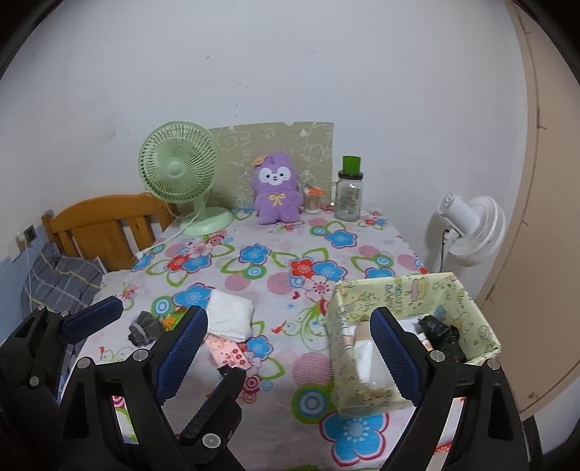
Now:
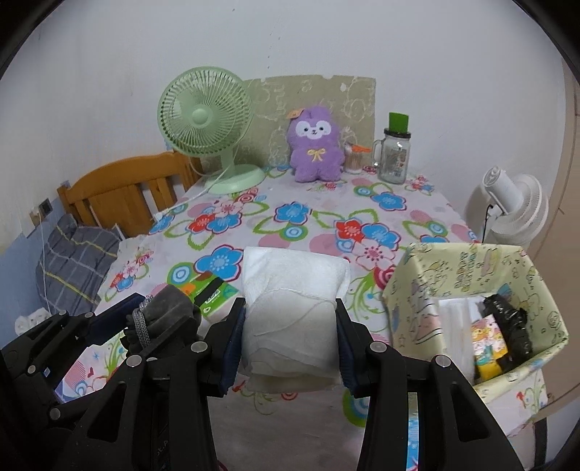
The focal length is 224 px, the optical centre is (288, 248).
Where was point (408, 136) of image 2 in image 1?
[360, 177]
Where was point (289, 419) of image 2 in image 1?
[250, 417]
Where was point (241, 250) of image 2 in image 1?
[211, 287]
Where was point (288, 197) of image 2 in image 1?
[251, 239]
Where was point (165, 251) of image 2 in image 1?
[147, 287]
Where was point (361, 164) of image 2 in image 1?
[319, 204]
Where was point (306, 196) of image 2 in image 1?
[267, 238]
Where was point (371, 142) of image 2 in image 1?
[328, 183]
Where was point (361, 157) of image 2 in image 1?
[318, 198]
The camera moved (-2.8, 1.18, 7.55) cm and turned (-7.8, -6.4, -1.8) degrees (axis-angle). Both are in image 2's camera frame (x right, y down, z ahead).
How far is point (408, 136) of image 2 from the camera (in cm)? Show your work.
In image 1: (360, 177)
Lens distortion: too large to triangulate
Depth by eye ≈ 44.0 cm
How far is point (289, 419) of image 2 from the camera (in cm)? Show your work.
In image 1: (250, 417)
Lens distortion: too large to triangulate
Depth by eye ≈ 16.7 cm
